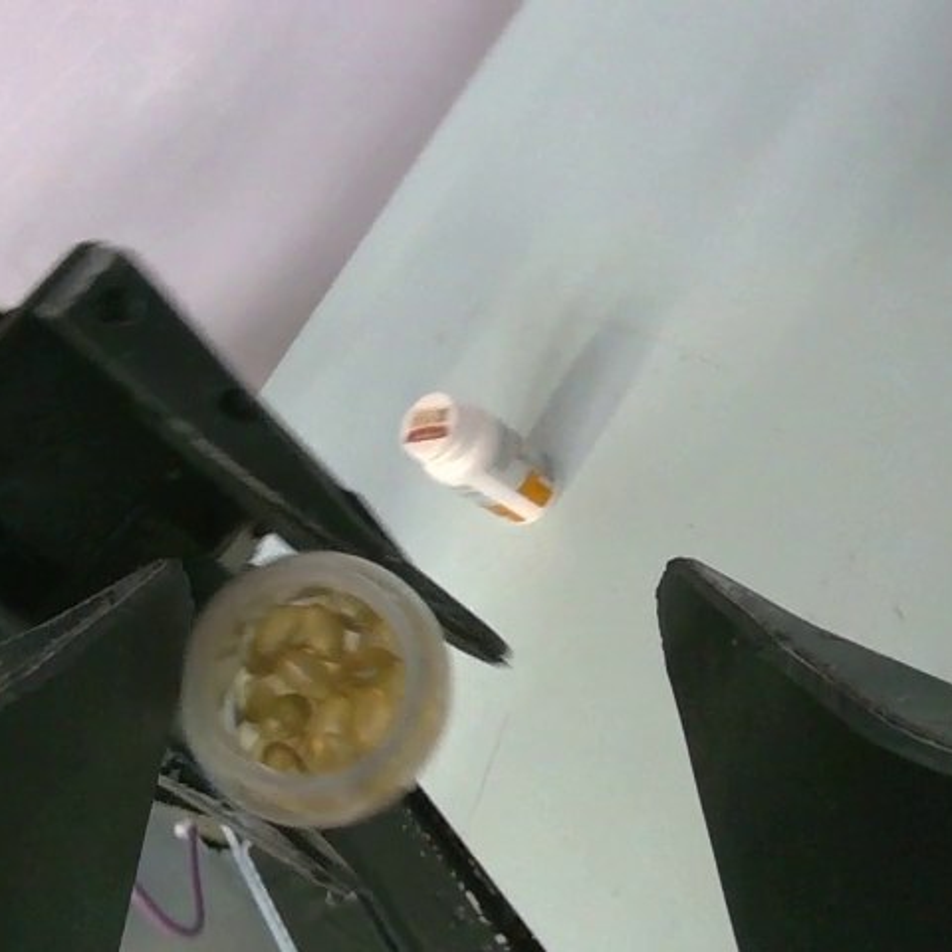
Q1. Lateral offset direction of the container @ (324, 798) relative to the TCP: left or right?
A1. Left!

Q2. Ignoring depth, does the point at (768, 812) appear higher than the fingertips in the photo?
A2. No.

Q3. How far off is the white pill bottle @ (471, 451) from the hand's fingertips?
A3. Looks like 33.3 centimetres.

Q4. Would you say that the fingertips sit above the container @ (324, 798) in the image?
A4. Yes.

